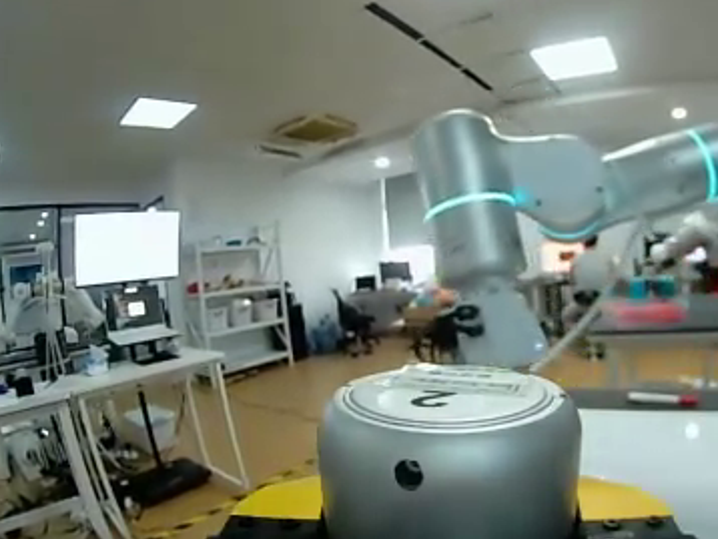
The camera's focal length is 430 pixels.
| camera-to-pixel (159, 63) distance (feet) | 9 |
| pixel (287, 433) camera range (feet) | 9 |
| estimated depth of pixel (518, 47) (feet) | 9 |
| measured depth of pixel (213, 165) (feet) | 17 |
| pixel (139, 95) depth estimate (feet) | 10 |
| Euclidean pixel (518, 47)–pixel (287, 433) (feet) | 11 |
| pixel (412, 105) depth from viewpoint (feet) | 13 |
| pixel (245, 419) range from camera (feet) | 10 |
